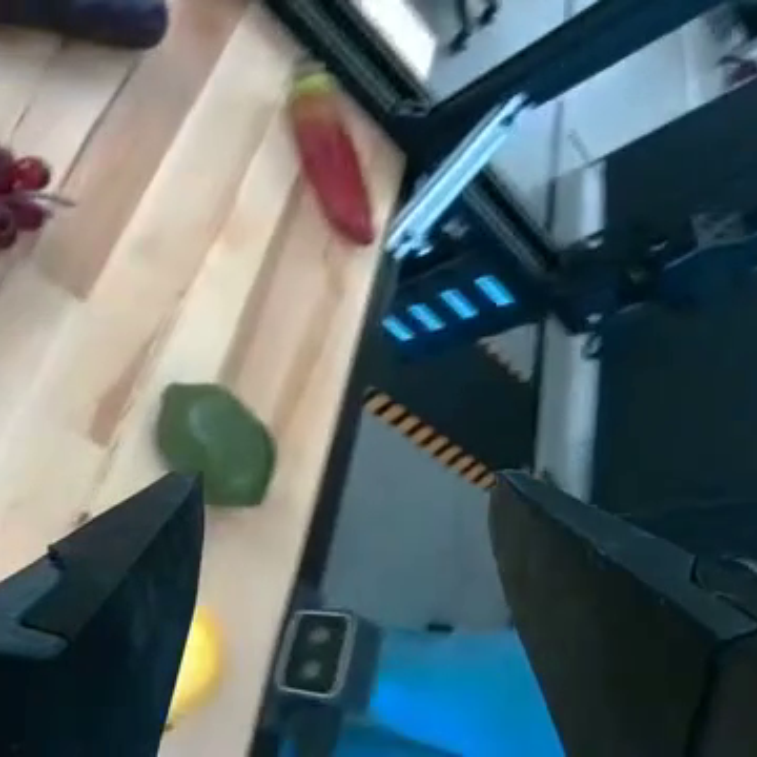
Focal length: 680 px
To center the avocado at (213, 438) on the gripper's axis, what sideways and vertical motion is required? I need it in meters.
left 0.05 m / down 0.08 m

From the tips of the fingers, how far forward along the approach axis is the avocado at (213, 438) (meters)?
0.21 m

